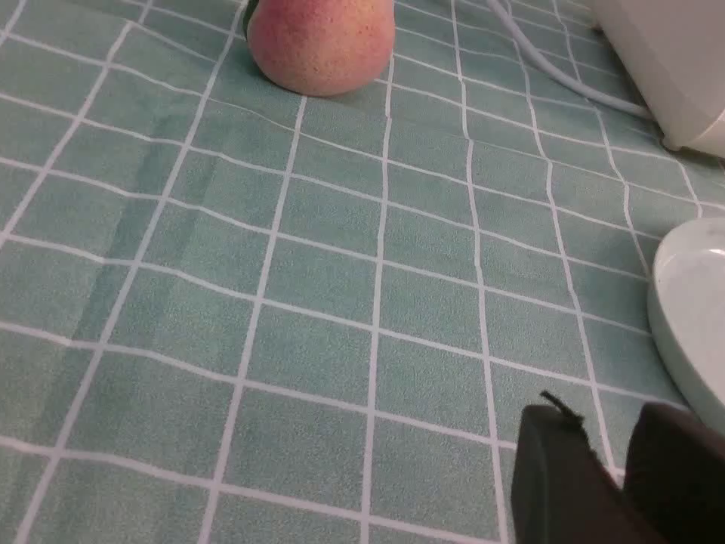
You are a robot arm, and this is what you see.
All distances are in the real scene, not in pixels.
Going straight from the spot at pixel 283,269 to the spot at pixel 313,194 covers 5.1 cm.
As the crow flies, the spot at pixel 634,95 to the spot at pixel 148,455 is 41.7 cm.
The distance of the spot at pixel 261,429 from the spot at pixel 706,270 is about 26.2 cm.
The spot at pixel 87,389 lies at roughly 19.8 cm from the camera.
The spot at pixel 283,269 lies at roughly 26.2 cm from the camera.
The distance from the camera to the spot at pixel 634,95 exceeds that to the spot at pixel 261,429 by 26.8 cm.
